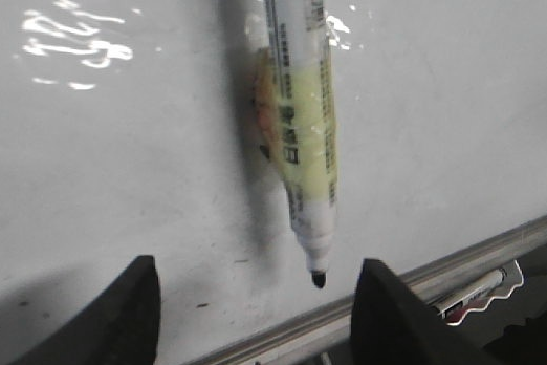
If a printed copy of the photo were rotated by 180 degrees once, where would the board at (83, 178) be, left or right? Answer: right
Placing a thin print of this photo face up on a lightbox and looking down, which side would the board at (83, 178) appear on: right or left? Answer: left
